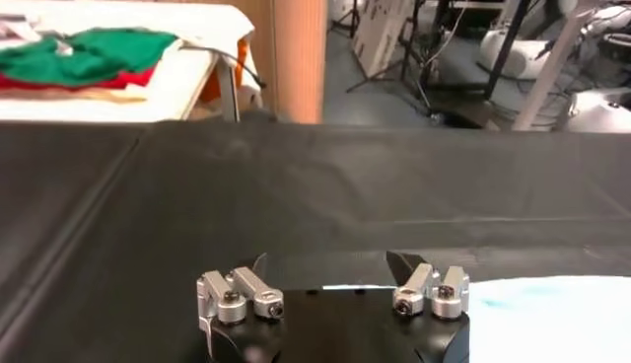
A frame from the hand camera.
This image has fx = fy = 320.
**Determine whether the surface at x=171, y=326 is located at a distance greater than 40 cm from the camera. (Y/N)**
N.

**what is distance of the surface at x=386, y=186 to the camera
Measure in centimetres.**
39.5 cm from the camera.

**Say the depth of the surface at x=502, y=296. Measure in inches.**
Roughly 10.5 in from the viewpoint.

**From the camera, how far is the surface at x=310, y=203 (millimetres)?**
367 mm from the camera.

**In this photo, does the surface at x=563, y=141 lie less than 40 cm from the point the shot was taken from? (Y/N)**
N.

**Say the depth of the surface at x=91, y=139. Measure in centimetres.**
Maybe 47.2 cm.

